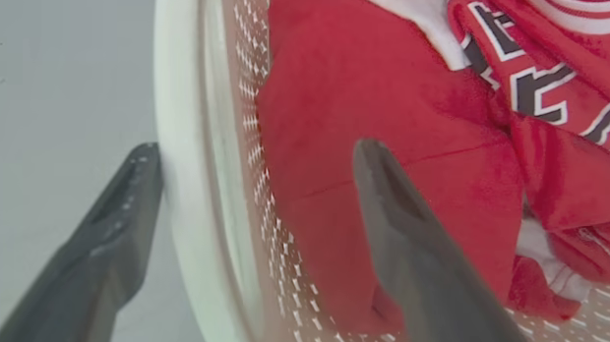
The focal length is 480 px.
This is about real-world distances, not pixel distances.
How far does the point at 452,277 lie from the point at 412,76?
0.174 meters

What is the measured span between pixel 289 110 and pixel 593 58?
0.455ft

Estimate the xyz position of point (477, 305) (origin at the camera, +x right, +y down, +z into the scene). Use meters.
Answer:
(0.022, 0.017, 0.066)

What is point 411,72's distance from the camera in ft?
0.755

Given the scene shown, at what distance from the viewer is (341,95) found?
0.236 meters

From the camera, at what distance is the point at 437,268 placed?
7.1 centimetres

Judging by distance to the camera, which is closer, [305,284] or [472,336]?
[472,336]

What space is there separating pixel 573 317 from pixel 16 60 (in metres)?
0.353

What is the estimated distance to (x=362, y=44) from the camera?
0.235 meters

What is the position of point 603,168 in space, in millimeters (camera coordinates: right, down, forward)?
(134, -2, 225)

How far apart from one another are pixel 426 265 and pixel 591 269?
9.00 inches

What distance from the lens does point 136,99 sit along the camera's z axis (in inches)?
11.68

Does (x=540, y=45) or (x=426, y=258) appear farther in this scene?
(x=540, y=45)

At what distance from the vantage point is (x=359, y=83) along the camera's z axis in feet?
0.770

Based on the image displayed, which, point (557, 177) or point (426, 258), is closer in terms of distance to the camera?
point (426, 258)

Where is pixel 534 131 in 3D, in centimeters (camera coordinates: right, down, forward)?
(10.4, -1.9, 22.5)

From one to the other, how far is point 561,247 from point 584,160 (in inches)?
2.12

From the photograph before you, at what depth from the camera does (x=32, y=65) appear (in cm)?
29.4

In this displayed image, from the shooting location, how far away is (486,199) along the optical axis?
228 millimetres

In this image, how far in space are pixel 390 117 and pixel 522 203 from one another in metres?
0.078

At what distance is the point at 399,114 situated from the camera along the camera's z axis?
0.752ft
